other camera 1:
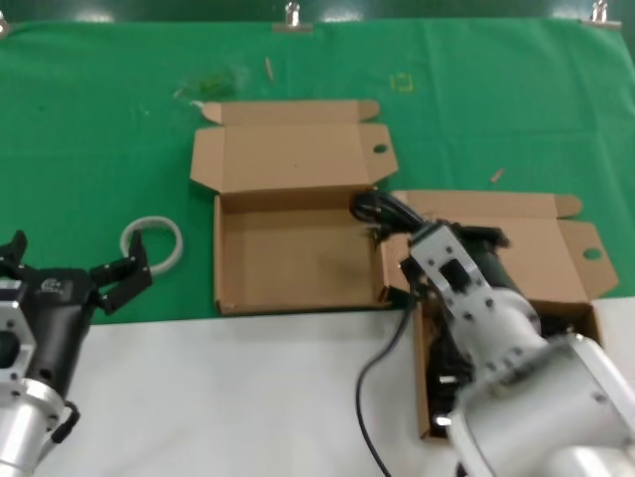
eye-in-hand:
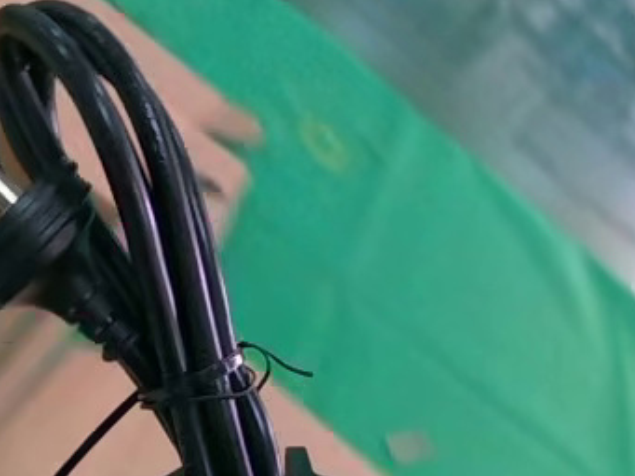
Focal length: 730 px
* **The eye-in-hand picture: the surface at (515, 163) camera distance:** 2.95 m.
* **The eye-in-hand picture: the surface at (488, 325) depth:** 0.60 m.
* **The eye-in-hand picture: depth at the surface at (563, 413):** 0.59 m.
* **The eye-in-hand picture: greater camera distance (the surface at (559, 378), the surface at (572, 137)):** The surface at (572, 137).
